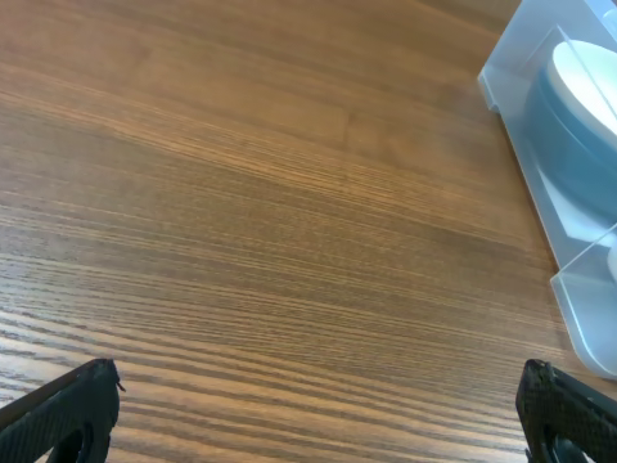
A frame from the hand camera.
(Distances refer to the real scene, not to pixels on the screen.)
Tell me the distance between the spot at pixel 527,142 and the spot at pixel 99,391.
15 inches
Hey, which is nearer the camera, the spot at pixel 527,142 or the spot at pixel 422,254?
the spot at pixel 422,254
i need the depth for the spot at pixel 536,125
14 inches
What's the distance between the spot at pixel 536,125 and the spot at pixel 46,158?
15 inches
